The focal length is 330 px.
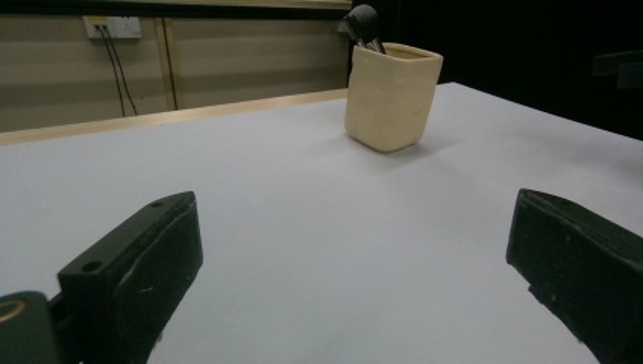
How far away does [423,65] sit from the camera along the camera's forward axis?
0.342 meters

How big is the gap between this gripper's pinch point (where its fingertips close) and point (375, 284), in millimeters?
126

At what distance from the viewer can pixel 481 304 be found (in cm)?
21.5

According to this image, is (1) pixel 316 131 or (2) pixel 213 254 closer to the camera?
(2) pixel 213 254

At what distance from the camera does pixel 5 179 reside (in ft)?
0.925

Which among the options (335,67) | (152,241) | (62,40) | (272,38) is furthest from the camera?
(335,67)

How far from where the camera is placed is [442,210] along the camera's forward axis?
30.2 cm

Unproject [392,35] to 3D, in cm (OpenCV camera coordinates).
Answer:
(27.8, -58.5, 130.3)

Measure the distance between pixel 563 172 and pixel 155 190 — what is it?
44.8cm

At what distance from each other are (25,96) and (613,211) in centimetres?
156.3

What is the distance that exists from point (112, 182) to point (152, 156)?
0.053 metres

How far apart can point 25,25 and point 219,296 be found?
4.424 feet

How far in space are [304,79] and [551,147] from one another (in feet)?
4.900

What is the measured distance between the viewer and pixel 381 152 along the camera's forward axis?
39.1 centimetres

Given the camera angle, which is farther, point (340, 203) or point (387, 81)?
point (387, 81)

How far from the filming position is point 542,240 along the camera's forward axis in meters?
0.080

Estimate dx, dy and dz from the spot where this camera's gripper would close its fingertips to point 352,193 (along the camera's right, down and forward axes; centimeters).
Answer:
(1.9, 0.3, 19.9)

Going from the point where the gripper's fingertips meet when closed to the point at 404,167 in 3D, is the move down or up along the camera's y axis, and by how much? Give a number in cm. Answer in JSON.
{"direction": "up", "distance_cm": 2.4}

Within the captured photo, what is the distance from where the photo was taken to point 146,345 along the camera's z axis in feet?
0.227

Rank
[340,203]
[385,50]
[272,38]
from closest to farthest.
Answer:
[340,203] < [385,50] < [272,38]

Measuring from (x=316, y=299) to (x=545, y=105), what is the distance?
0.916m

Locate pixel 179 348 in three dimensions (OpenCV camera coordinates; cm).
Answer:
(-7.5, 8.7, 17.3)

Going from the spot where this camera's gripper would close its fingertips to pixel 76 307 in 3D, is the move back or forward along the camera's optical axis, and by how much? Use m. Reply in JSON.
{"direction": "back", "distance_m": 0.055}

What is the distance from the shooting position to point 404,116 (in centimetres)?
36.4

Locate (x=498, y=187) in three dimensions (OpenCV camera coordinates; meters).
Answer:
(0.187, 0.005, 0.347)

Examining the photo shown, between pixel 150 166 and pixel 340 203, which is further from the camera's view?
pixel 150 166

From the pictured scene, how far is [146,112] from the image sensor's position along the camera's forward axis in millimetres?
1394
